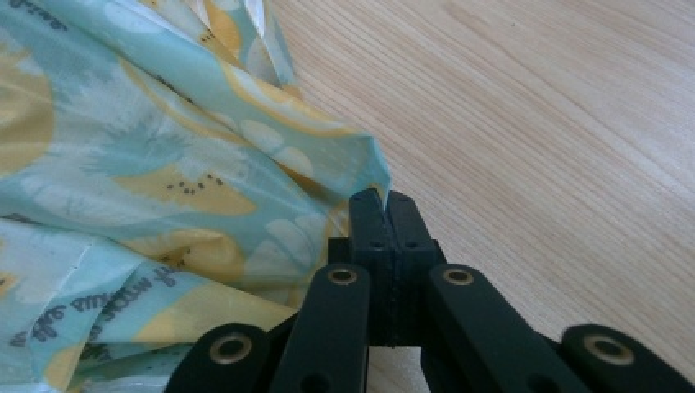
1. Please compare pixel (x=302, y=182) and pixel (x=461, y=95) and say which is nearer to the camera.
pixel (x=302, y=182)
2. How far away does pixel (x=86, y=90) sit from the point where this was shot?
105 mm
3. Order pixel (x=615, y=103) and pixel (x=89, y=208) by distance to the camera: which is closest?
pixel (x=89, y=208)
4. How far away does pixel (x=235, y=158) sit from the point where this was shot?
104 mm
5. How much is the distance from pixel (x=461, y=95) to pixel (x=89, y=208)?
126 mm
